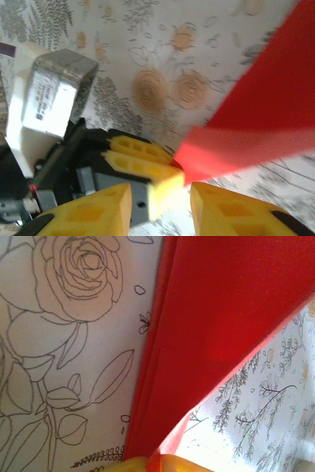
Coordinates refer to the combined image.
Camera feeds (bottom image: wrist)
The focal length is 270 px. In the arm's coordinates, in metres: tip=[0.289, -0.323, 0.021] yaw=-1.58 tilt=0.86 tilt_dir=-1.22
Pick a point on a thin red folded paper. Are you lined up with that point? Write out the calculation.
Thin red folded paper: at (238, 285)
Where the gripper would land, going straight down: (142, 462)
Gap right in the image ≈ 0.020 m
Gap up in the image ≈ 0.060 m
Image right, in the arm's axes = (cos(yaw), sin(yaw)) = (cos(-1.58), sin(-1.58)) = (-0.009, -1.000)
Image up, in the arm's axes = (-sin(yaw), cos(yaw)) = (1.000, -0.009)
Move = gap right · image right + gap up · image up = 0.020 · (-0.009, -1.000) + 0.060 · (1.000, -0.009) = (0.060, -0.021) m
Target = tip + move = (0.289, -0.323) + (0.060, -0.021) = (0.349, -0.344) m
Length of the move = √(0.060² + (-0.021)²) = 0.064 m
Lined up (within 0.02 m)? 0.064 ≥ 0.02, so no
